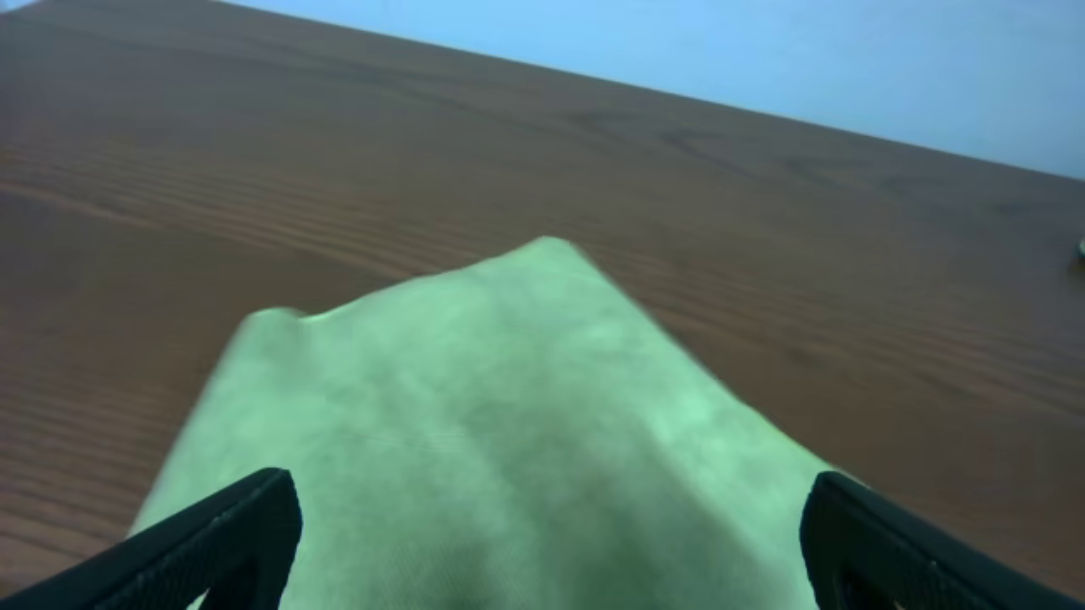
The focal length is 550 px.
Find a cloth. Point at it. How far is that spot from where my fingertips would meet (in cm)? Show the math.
Where the fingertips would meet: at (540, 501), depth ~ 9.5 cm
Cloth: at (536, 468), depth ~ 24.3 cm
Ahead = object depth - fingertip depth = 24.3 - 9.5 = 14.8 cm
Right of the fingertips ~ -0.3 cm
Down from the fingertips ~ 3.8 cm
Total distance = sqrt(ahead**2 + right**2 + down**2) = sqrt(14.8**2 + (-0.3)**2 + 3.8**2) = 15.3 cm
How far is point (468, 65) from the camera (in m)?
0.547
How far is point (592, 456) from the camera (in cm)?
25.0
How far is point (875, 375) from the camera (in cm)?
32.3
